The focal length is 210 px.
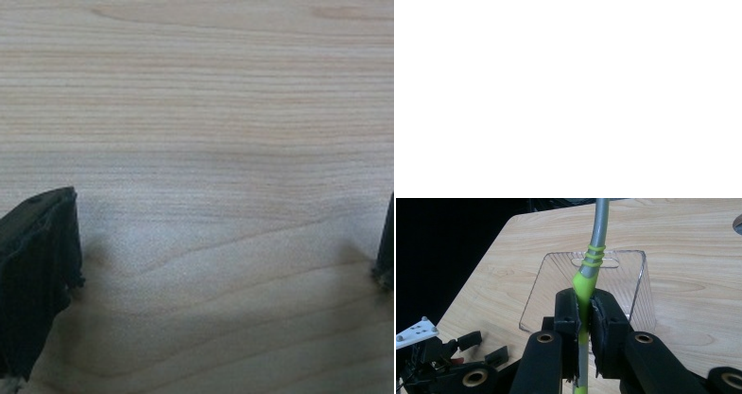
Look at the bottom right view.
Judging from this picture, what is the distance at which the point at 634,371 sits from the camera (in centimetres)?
6.4

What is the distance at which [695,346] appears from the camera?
0.734ft

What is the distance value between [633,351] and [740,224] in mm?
333

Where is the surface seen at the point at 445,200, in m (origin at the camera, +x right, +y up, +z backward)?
(-0.589, 0.456, -0.954)

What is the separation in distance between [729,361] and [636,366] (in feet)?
0.657

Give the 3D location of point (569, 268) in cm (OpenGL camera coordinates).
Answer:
(0.0, 3.2, -24.0)

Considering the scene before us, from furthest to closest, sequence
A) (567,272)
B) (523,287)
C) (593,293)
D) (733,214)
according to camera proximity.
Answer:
1. (523,287)
2. (733,214)
3. (567,272)
4. (593,293)

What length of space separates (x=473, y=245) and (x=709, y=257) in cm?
111.9

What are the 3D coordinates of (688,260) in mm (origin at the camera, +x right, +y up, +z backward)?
(160, 48, -280)

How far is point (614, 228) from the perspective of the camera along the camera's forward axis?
37.7 centimetres

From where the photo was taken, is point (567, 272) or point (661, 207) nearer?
point (567, 272)

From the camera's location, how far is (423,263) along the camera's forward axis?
92.1 centimetres

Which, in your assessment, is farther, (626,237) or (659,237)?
(626,237)

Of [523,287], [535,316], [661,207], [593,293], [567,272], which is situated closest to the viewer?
[593,293]

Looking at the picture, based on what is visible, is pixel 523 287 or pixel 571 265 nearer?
pixel 571 265

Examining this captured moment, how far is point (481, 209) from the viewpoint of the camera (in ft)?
3.653

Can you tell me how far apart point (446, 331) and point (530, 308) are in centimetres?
33.5

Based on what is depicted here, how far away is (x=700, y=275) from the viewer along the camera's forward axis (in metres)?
0.262

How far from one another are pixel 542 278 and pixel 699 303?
18.6cm

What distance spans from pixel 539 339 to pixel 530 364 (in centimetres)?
1.3

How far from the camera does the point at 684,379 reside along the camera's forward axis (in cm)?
5.4

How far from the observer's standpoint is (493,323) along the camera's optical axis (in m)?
0.391

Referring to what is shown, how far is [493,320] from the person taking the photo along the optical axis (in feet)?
1.302
